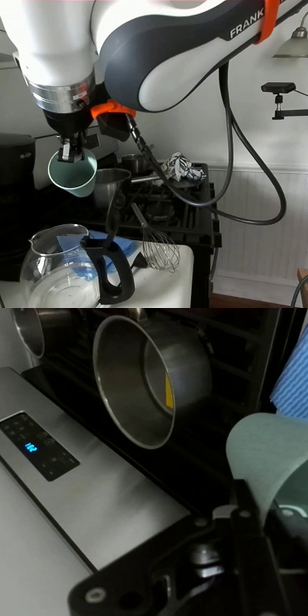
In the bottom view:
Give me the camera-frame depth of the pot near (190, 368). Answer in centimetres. about 43.7 cm
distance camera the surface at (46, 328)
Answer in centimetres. about 75.8 cm
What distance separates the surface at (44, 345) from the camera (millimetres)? about 776 mm
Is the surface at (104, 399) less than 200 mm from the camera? nope
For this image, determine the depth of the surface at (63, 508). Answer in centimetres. about 57.4 cm
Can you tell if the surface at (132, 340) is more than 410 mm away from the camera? yep
